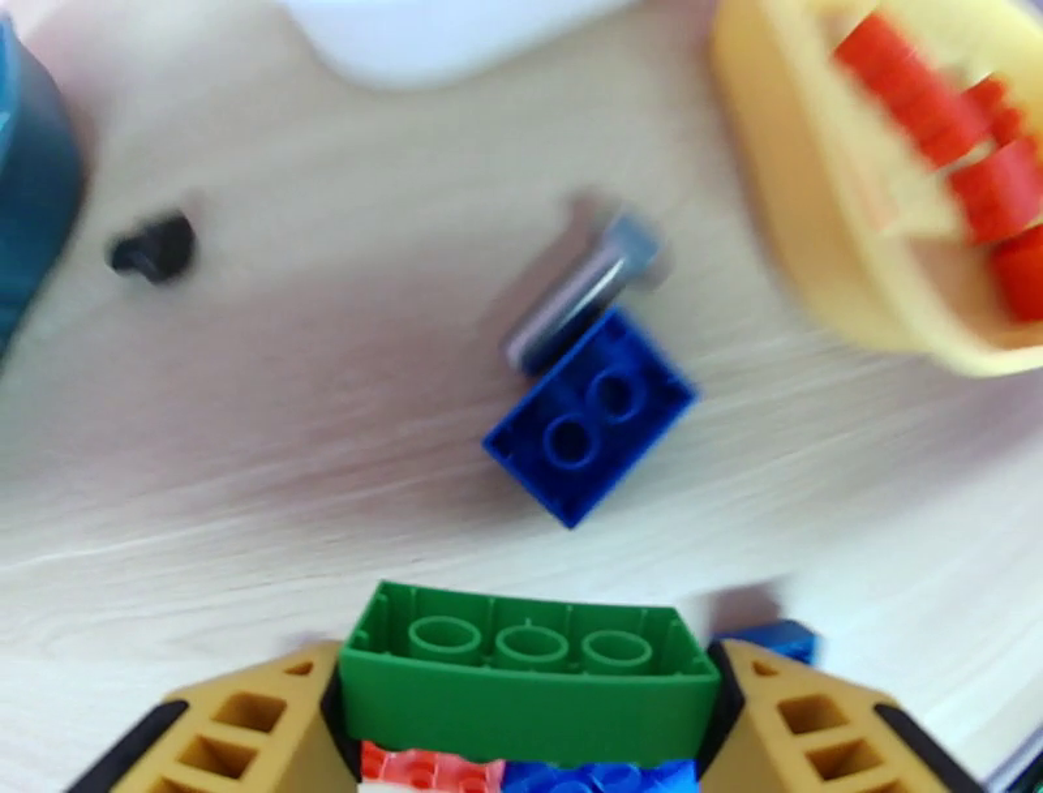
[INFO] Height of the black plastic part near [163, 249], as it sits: 2.0 centimeters
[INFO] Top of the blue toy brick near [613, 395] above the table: 2.1 centimeters
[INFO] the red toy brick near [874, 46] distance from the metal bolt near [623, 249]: 13.8 centimeters
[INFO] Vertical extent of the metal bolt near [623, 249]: 2.3 centimeters
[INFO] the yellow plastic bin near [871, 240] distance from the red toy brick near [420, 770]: 18.4 centimeters
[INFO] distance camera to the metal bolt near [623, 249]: 13.4 centimeters
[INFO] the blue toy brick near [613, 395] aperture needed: 3.1 centimeters
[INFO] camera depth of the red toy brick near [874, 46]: 13.0 centimeters
